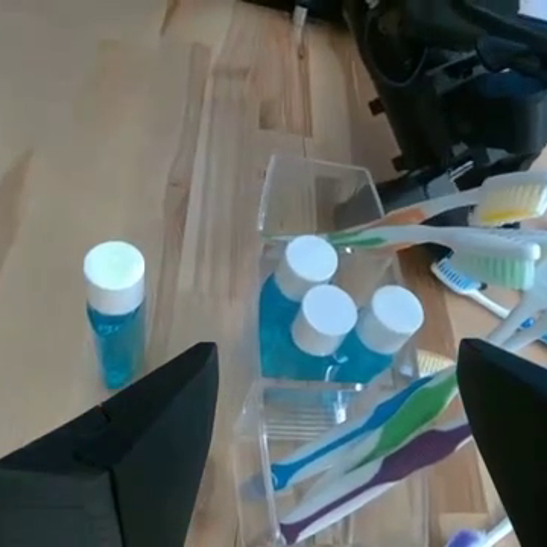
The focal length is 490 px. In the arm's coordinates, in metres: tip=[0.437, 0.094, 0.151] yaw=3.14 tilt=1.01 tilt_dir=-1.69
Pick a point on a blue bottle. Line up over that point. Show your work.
Blue bottle: pixel (306, 271)
Where the gripper would land: (262, 505)
Error right in the picture ≈ 0.003 m
Error up in the picture ≈ 0.068 m
Picture right, in the arm's axes = (cos(yaw), sin(yaw)) = (cos(3.14), sin(3.14)) = (-1.000, 0.002)
Picture up, in the arm's axes = (-sin(yaw), cos(yaw)) = (-0.002, -1.000)
Move = error right * picture right + error up * picture up = 0.003 * (-1.000, 0.002) + 0.068 * (-0.002, -1.000) = (-0.003, -0.068) m
Target = tip + move = (0.437, 0.094) + (-0.003, -0.068) = (0.434, 0.026) m
Distance to move = sqrt((-0.003)^2 + (-0.068)^2) = 0.068 m
Lined up to begin with (within 0.02 m)? 0.068 >= 0.02, so no
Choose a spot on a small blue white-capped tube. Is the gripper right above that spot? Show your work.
Small blue white-capped tube: pixel (113, 260)
Where the gripper would land: (262, 505)
Error right in the picture ≈ -0.071 m
Error up in the picture ≈ 0.064 m
Picture right, in the arm's axes = (cos(yaw), sin(yaw)) = (cos(3.14), sin(3.14)) = (-1.000, 0.002)
Picture up, in the arm's axes = (-sin(yaw), cos(yaw)) = (-0.002, -1.000)
Move = error right * picture right + error up * picture up = -0.071 * (-1.000, 0.002) + 0.064 * (-0.002, -1.000) = (0.071, -0.064) m
Target = tip + move = (0.437, 0.094) + (0.071, -0.064) = (0.508, 0.030) m
Distance to move = sqrt(0.071^2 + (-0.064)^2) = 0.096 m
Lined up (within 0.02 m)? 0.096 >= 0.02, so no
